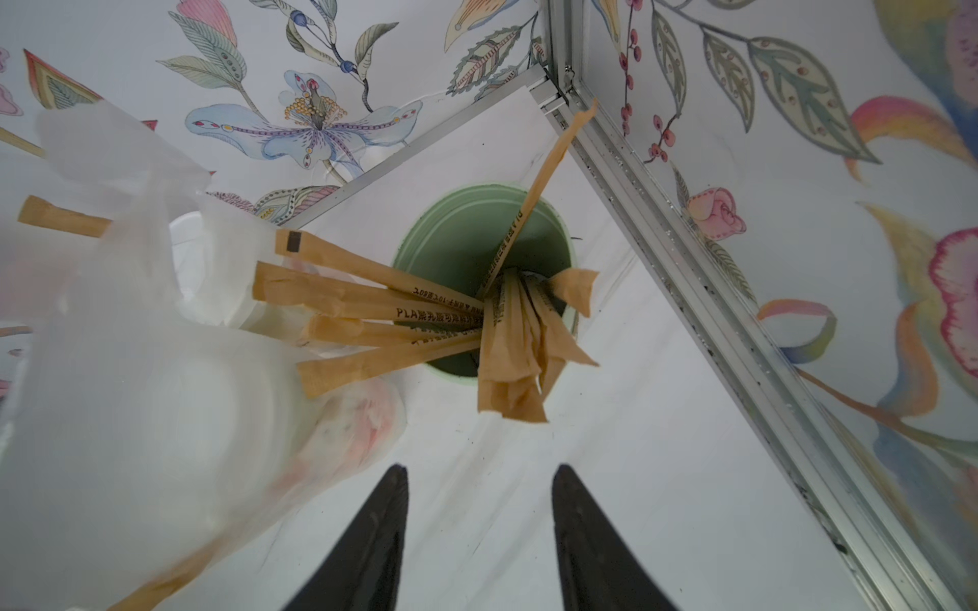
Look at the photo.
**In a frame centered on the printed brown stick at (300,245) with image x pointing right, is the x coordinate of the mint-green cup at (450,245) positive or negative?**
positive

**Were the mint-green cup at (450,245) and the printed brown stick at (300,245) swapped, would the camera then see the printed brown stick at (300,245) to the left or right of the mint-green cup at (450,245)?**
right

